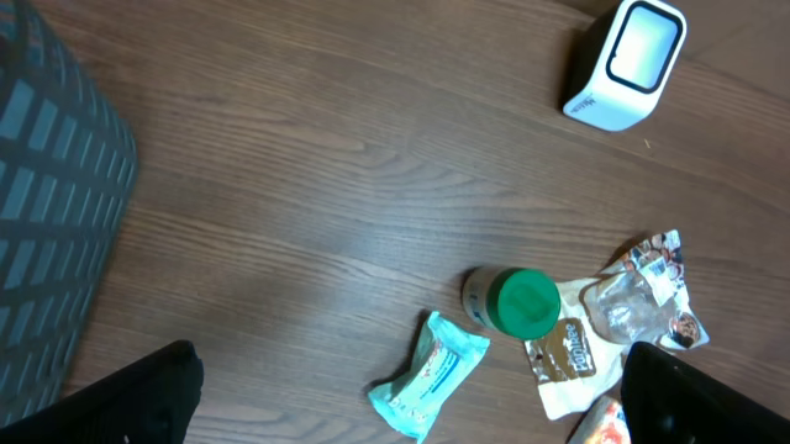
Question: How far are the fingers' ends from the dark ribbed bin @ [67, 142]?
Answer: About 256 millimeters.

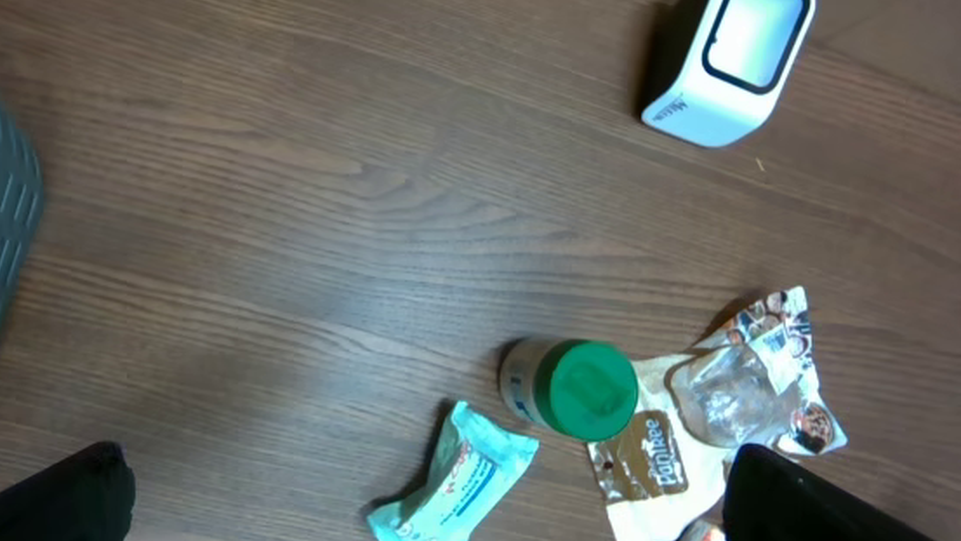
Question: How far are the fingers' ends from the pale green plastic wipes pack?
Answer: About 322 millimeters.

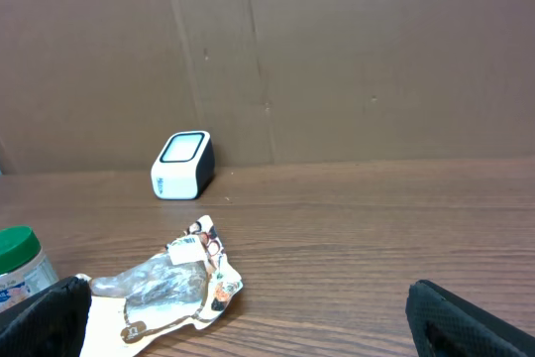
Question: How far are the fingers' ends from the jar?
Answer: About 365 millimeters.

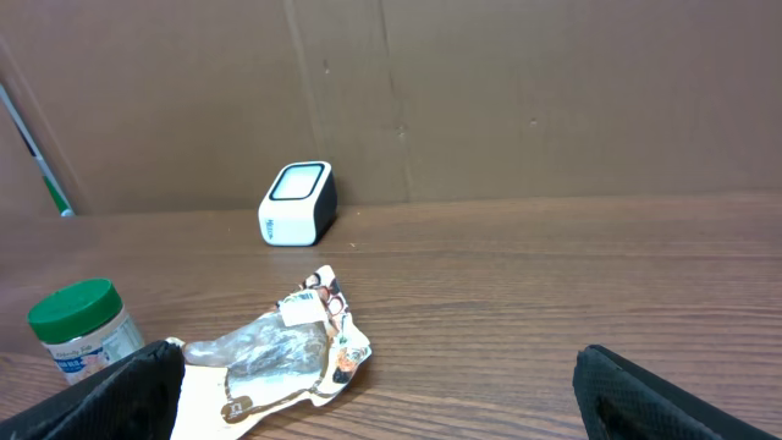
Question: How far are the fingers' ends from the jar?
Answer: About 365 millimeters.

